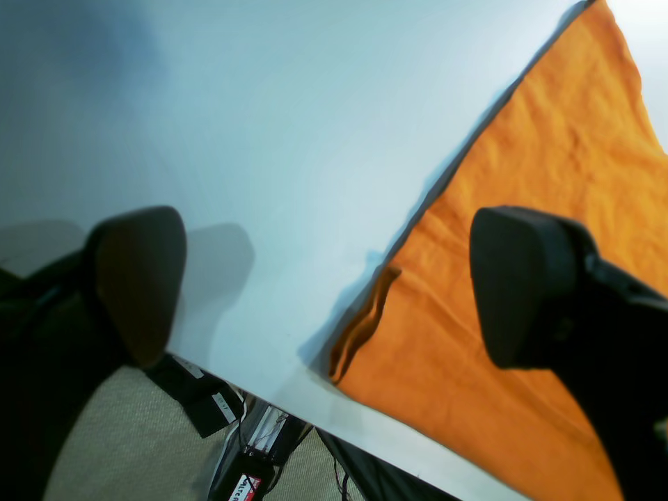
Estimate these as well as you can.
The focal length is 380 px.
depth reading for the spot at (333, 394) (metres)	0.223
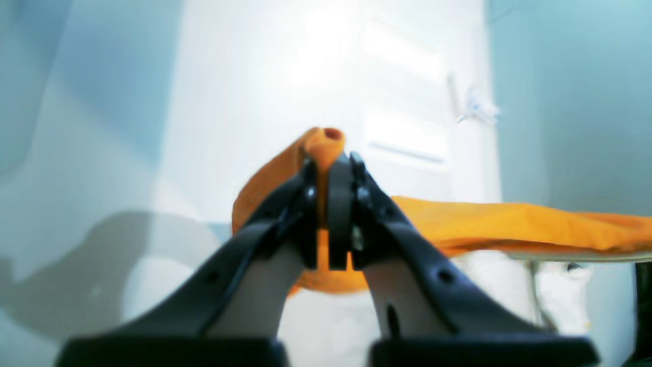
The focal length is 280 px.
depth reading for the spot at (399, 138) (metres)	0.588
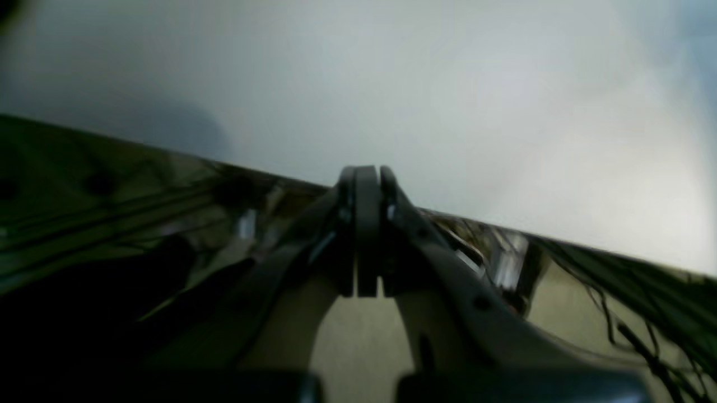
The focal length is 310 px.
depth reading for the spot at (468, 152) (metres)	0.192
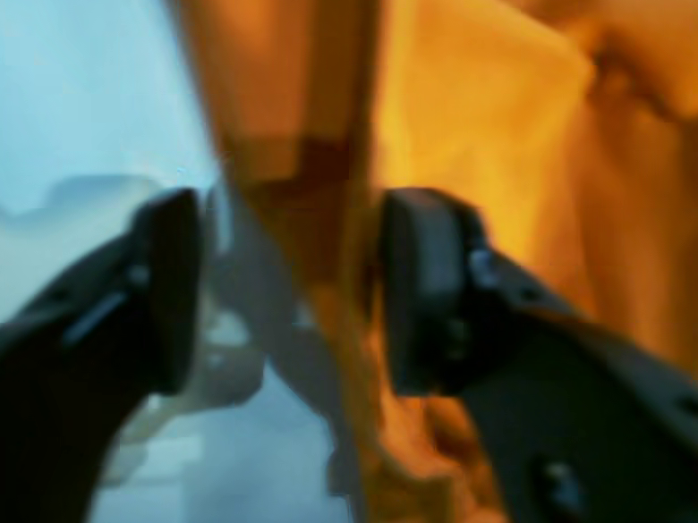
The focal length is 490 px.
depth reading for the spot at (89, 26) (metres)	0.115
